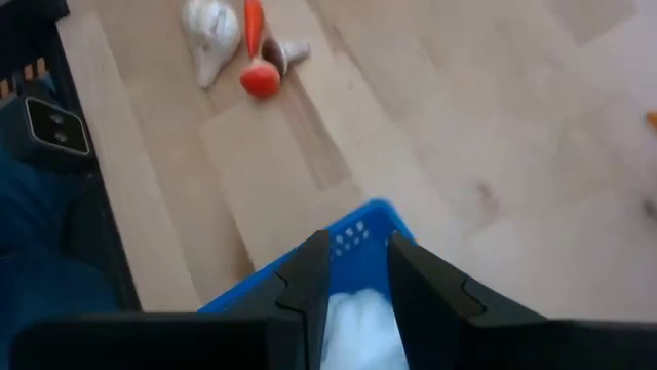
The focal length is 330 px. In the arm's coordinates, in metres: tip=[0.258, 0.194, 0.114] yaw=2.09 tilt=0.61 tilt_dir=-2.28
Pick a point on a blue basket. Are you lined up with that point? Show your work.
Blue basket: at (354, 231)
Where the gripper would land if it went straight down: (387, 251)
Offset right in the image ~ -0.015 m
Offset up in the image ~ 0.010 m
Image right, in the arm's axes = (cos(yaw), sin(yaw)) = (cos(2.09), sin(2.09)) = (-0.496, 0.868)
Image up, in the arm's axes = (-sin(yaw), cos(yaw)) = (-0.868, -0.496)
Move = offset right * image right + offset up * image up = -0.015 * (-0.496, 0.868) + 0.010 * (-0.868, -0.496) = (-0.001, -0.018) m
Goal = tip + move = (0.258, 0.194) + (-0.001, -0.018) = (0.257, 0.176) m
Distance to move = sqrt((-0.001)**2 + (-0.018)**2) = 0.018 m
Lined up (within 0.02 m)? 0.018 < 0.02, so yes
